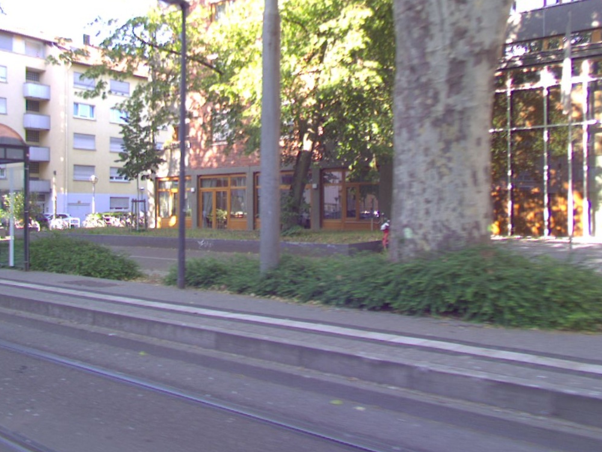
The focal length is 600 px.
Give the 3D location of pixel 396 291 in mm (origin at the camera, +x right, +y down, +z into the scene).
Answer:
(1045, 709, 6976)

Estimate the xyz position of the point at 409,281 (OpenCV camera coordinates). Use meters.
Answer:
(1.20, 0.60, 7.02)

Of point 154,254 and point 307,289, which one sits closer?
point 307,289

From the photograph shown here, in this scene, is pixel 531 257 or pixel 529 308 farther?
pixel 531 257

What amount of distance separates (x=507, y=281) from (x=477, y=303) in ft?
1.38

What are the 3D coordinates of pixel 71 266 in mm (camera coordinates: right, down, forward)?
(-4741, 823, 11967)

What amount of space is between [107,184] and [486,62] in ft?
168

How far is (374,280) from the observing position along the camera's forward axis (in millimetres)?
7367

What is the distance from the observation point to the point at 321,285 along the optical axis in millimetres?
8006

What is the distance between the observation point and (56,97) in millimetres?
50508

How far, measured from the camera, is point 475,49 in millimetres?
6829

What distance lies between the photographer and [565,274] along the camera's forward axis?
686cm

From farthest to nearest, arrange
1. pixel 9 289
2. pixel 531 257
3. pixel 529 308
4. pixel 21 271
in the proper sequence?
pixel 21 271
pixel 9 289
pixel 531 257
pixel 529 308

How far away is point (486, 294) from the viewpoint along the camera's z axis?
6676 millimetres

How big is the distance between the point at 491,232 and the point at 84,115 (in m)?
53.8

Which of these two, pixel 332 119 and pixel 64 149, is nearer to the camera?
pixel 332 119

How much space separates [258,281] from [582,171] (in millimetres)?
19905

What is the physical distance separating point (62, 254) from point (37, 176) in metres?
44.4

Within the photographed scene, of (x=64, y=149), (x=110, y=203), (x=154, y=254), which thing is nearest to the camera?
(x=154, y=254)

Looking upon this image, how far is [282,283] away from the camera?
8.52 meters

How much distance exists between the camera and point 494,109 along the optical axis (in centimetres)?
705

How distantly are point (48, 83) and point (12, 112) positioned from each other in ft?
14.4

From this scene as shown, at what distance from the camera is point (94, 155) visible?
52786 mm
